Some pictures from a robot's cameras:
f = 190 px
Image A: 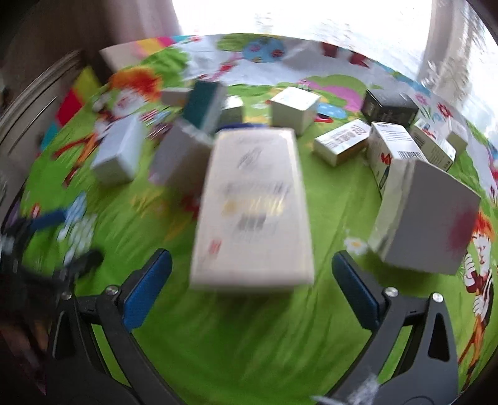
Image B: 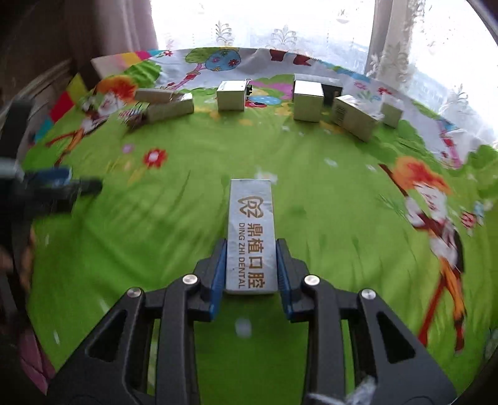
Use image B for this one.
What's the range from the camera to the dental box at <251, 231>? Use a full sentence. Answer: The camera depth at the dental box at <251, 231> is 4.4 inches.
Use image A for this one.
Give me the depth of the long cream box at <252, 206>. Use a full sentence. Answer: The camera is separated from the long cream box at <252, 206> by 3.6 inches.
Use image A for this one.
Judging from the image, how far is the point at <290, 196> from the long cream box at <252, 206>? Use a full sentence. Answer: The distance of the point at <290, 196> from the long cream box at <252, 206> is about 0.8 inches.
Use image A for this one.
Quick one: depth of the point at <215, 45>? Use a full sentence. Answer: The camera sees the point at <215, 45> at a depth of 14.3 inches.
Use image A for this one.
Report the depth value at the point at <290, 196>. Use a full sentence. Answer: The range from the camera to the point at <290, 196> is 3.7 inches.
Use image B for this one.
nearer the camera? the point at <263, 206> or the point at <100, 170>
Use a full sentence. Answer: Between the point at <263, 206> and the point at <100, 170>, the one that comes first in depth is the point at <263, 206>.
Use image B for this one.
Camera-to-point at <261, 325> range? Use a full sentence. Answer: Relative to the camera, the point at <261, 325> sits at a depth of 3.7 inches.
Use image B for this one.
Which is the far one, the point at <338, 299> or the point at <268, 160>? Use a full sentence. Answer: Seen from the camera, of the point at <338, 299> and the point at <268, 160> the further one is the point at <268, 160>.
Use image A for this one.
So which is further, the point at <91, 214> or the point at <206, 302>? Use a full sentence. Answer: When the point at <91, 214> and the point at <206, 302> are compared by camera distance, the farther is the point at <91, 214>.
